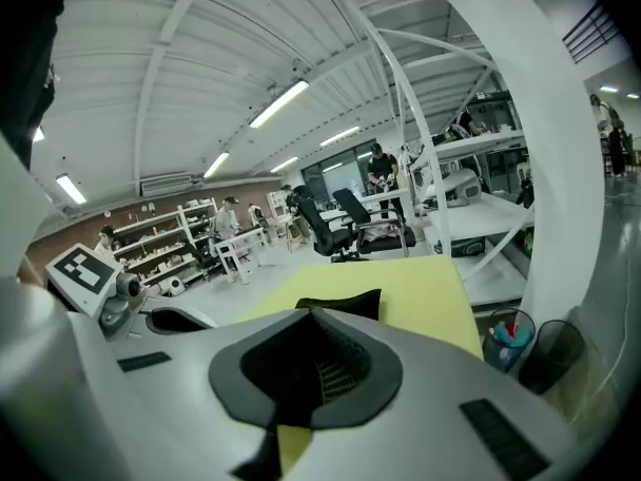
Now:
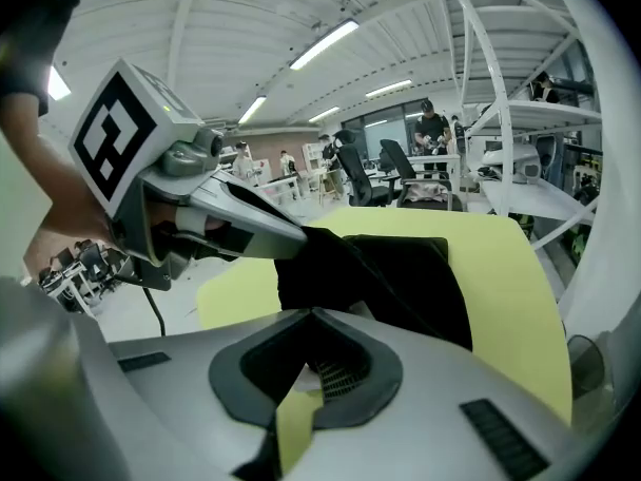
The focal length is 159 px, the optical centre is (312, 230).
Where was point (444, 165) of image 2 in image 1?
[397, 199]
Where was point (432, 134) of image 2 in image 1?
[383, 173]
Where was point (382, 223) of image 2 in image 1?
[334, 281]
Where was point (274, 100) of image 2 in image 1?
[237, 155]
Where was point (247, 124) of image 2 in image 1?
[212, 178]
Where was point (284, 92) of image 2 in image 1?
[245, 147]
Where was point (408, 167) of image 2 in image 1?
[362, 211]
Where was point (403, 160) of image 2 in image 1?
[356, 207]
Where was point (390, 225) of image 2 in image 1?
[340, 283]
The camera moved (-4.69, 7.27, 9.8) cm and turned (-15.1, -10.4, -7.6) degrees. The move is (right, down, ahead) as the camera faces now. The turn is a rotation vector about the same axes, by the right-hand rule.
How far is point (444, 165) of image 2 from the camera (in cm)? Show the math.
In image 1: (397, 199)
Lens distortion: too large to triangulate
Depth ~ 188.8 cm
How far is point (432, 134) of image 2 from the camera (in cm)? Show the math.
In image 1: (383, 173)
Lens distortion: too large to triangulate
Depth ~ 184.1 cm
